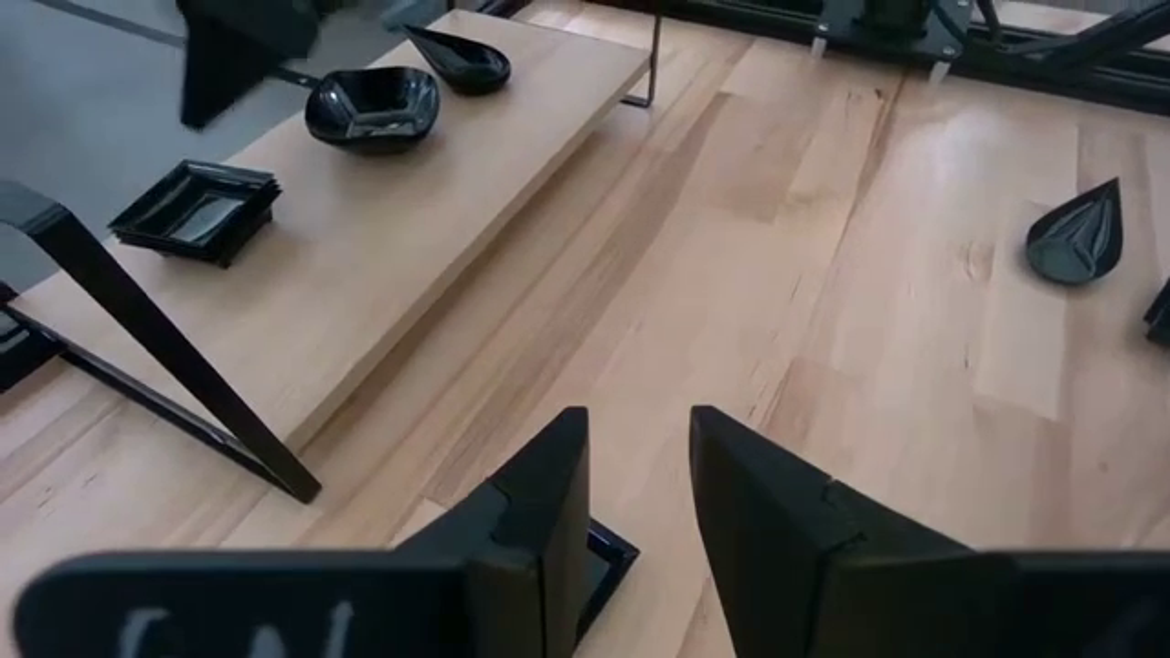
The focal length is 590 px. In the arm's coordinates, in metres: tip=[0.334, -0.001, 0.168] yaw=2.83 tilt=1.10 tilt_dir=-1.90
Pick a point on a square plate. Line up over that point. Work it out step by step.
Square plate: at (192, 205)
Spot straight below the gripper: below the image
Gap right in the image ≈ -0.237 m
Gap up in the image ≈ 0.224 m
Image right, in the arm's axes = (cos(yaw), sin(yaw)) = (cos(2.83), sin(2.83)) = (-0.952, 0.307)
Image up, in the arm's axes = (-sin(yaw), cos(yaw)) = (-0.307, -0.952)
Move = gap right × image right + gap up × image up = -0.237 × (-0.952, 0.307) + 0.224 × (-0.307, -0.952) = (0.157, -0.286) m
New position = tip + move = (0.334, -0.001) + (0.157, -0.286) = (0.491, -0.287) m
Length of the move = √(0.157² + (-0.286)²) = 0.326 m
Lined up before the move (within 0.02 m)? 0.326 ≥ 0.02, so no
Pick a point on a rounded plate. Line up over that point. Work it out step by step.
Rounded plate: at (375, 106)
Spot straight below the gripper: below the image
Gap right in the image ≈ -0.150 m
Gap up in the image ≈ 0.315 m
Image right, in the arm's axes = (cos(yaw), sin(yaw)) = (cos(2.83), sin(2.83)) = (-0.952, 0.307)
Image up, in the arm's axes = (-sin(yaw), cos(yaw)) = (-0.307, -0.952)
Move = gap right × image right + gap up × image up = -0.150 × (-0.952, 0.307) + 0.315 × (-0.307, -0.952) = (0.046, -0.346) m
New position = tip + move = (0.334, -0.001) + (0.046, -0.346) = (0.380, -0.347) m
Length of the move = √(0.046² + (-0.346)²) = 0.349 m
Lined up before the move (within 0.02 m)? 0.349 ≥ 0.02, so no
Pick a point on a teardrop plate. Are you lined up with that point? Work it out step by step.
Teardrop plate: at (459, 61)
Spot straight below the gripper: below the image
Gap right in the image ≈ -0.102 m
Gap up in the image ≈ 0.373 m
Image right, in the arm's axes = (cos(yaw), sin(yaw)) = (cos(2.83), sin(2.83)) = (-0.952, 0.307)
Image up, in the arm's axes = (-sin(yaw), cos(yaw)) = (-0.307, -0.952)
Move = gap right × image right + gap up × image up = -0.102 × (-0.952, 0.307) + 0.373 × (-0.307, -0.952) = (-0.017, -0.386) m
New position = tip + move = (0.334, -0.001) + (-0.017, -0.386) = (0.317, -0.387) m
Length of the move = √((-0.017)² + (-0.386)²) = 0.386 m
Lined up (within 0.02 m)? 0.386 ≥ 0.02, so no
